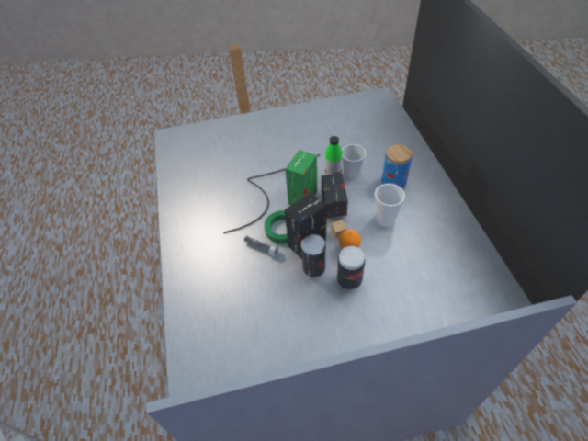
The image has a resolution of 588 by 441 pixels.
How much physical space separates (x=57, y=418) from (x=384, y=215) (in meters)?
1.698

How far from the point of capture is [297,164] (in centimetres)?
130.0

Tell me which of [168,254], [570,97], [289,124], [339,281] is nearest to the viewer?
[570,97]

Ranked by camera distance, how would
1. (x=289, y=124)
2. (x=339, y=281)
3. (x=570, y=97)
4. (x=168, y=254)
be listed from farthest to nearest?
1. (x=289, y=124)
2. (x=168, y=254)
3. (x=339, y=281)
4. (x=570, y=97)

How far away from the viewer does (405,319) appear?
1.150 metres

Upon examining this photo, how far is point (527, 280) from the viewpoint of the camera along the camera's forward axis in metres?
1.288

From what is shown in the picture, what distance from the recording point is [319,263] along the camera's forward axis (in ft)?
3.895

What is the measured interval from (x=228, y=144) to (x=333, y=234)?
0.567 metres

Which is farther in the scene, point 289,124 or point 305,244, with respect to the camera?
point 289,124

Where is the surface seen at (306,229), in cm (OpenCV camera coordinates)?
(3.4, 2.4, 119.2)

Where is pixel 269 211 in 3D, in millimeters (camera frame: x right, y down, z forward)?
(-78, -28, 1405)

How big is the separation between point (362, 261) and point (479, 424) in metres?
1.177

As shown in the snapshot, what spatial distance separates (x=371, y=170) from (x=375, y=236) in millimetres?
283

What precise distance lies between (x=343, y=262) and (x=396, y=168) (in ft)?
1.301

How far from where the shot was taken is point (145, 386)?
1.991m

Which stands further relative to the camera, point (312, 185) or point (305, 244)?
point (312, 185)

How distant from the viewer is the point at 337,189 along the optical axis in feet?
4.435

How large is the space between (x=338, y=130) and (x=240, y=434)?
1.072 metres

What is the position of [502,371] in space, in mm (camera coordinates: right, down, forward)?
(629, 457, 1322)

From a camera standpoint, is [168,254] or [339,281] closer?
[339,281]

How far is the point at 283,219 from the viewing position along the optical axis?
137.9 centimetres

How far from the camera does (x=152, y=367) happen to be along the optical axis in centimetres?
204.4

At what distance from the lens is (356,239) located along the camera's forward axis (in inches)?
49.37
